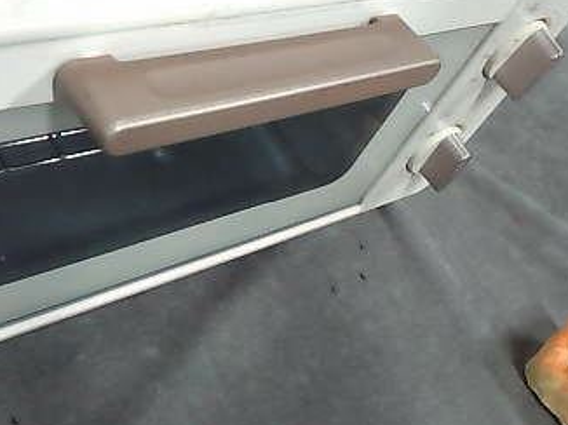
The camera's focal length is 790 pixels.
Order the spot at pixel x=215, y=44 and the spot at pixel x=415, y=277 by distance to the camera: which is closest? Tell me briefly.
Closer: the spot at pixel x=215, y=44
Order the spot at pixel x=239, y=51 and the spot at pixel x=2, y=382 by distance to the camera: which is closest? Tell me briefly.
Closer: the spot at pixel x=239, y=51
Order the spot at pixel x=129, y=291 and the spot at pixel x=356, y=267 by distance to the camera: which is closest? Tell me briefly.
Closer: the spot at pixel x=129, y=291
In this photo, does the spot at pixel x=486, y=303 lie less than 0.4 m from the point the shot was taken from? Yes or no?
No
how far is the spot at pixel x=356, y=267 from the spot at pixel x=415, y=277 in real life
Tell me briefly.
Estimated: 0.042 m.
